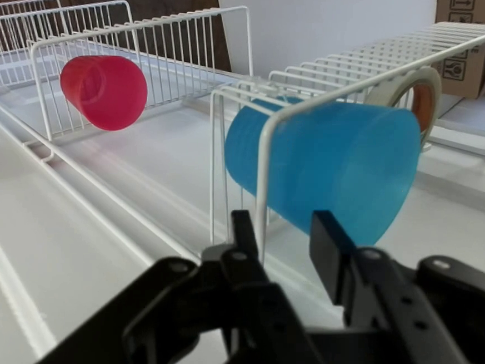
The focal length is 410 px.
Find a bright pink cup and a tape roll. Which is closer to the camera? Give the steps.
Bright pink cup: pixel (102, 79), depth ≈ 42.7 cm
Tape roll: pixel (423, 80), depth ≈ 32.8 cm
Depths: 32.8 < 42.7
Answer: tape roll
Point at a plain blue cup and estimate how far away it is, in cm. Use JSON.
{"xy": [346, 144], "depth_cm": 19.3}
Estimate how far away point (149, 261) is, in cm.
29.3
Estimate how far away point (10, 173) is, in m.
0.442
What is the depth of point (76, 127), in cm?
56.3
